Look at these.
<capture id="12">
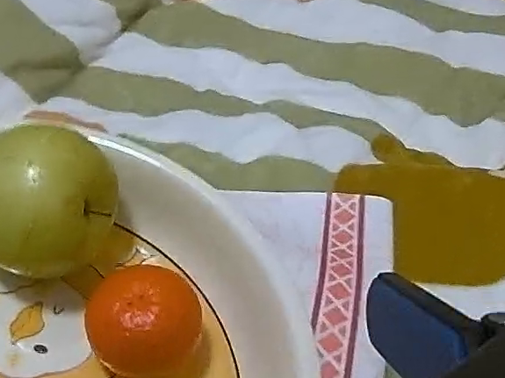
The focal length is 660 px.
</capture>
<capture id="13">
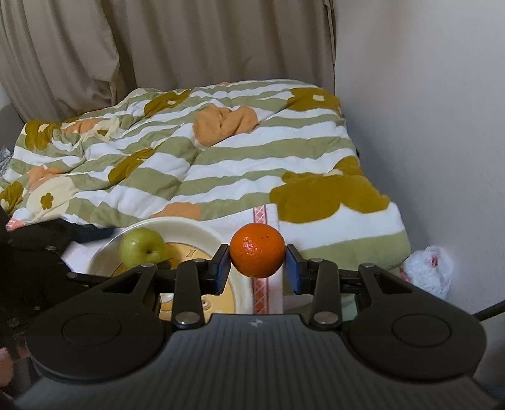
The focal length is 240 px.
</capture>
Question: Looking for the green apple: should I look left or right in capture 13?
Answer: left

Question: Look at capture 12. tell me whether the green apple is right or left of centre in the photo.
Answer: left

